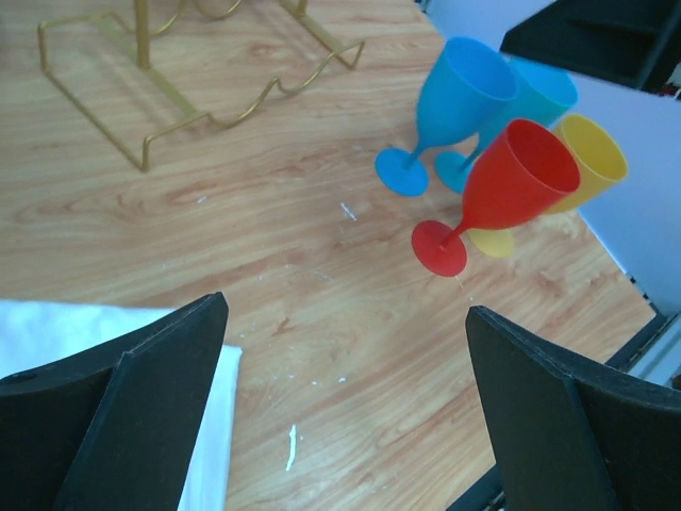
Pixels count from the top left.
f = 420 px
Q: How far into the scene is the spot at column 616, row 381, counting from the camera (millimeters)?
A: roughly 81 millimeters
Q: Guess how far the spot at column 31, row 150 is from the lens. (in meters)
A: roughly 0.364 meters
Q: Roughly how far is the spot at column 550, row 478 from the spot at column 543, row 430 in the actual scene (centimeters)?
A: roughly 0.9 centimeters
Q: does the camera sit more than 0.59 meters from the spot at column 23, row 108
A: no
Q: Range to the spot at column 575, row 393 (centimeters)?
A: roughly 7.9 centimeters
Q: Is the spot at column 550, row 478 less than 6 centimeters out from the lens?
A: no
